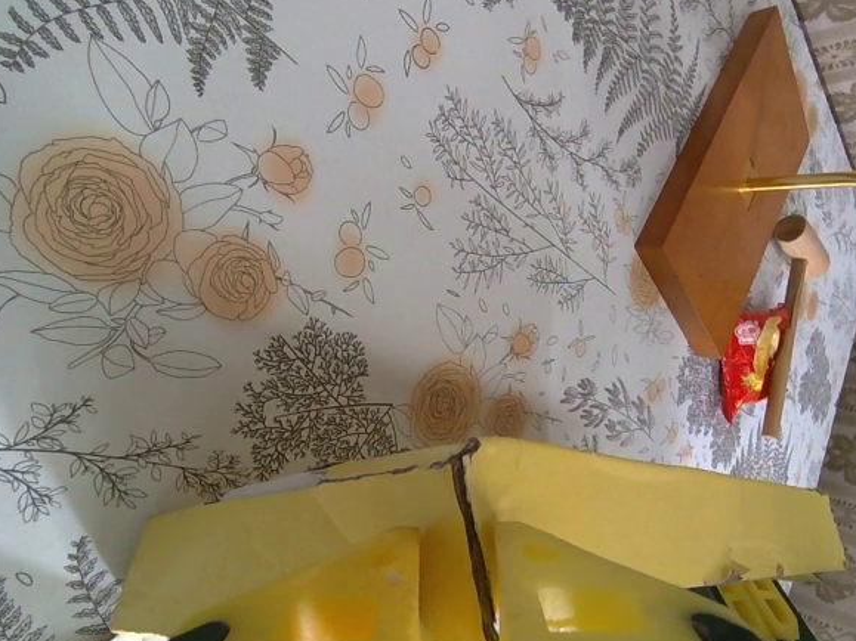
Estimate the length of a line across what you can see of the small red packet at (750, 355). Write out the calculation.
True span ≈ 8.7 cm
Endpoints: (731, 422), (764, 311)
Span in the image = √((764 − 731)² + (422 − 311)²) = 116 px
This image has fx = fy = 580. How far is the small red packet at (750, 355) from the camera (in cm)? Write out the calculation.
Distance = focal length × true span / span in the image = 580 × 8.7 / 116 = 43.5 cm
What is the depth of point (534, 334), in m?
0.285
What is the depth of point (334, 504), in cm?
11.1
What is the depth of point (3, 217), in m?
0.142
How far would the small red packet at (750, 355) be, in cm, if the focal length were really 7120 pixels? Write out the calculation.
Distance = focal length × true span / span in the image = 7120 × 8.7 / 116 = 534.0 cm
